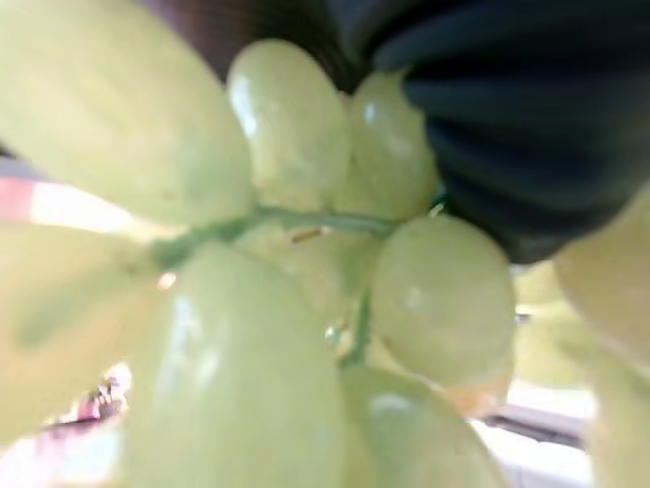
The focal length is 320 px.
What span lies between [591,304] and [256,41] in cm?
8.8

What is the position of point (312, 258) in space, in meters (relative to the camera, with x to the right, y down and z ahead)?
(-0.005, -0.001, 0.075)

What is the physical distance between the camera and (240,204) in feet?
0.210

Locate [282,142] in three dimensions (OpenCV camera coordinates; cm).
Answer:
(-1.0, -2.6, 6.8)

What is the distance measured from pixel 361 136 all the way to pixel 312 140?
0.45 inches

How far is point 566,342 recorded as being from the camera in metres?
0.080

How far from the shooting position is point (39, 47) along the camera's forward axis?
0.136 feet

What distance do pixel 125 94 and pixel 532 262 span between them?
0.082m

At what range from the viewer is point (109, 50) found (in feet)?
0.149

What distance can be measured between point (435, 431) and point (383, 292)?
2.9cm

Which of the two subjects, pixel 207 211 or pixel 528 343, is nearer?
pixel 207 211

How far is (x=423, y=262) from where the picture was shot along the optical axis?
0.066 metres

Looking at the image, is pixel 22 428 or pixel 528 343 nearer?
pixel 22 428

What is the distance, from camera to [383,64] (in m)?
0.062

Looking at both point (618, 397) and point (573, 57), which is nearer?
point (573, 57)

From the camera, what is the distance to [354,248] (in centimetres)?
7.8

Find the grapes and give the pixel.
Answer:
[254,306]

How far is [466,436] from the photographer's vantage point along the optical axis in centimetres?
6.4
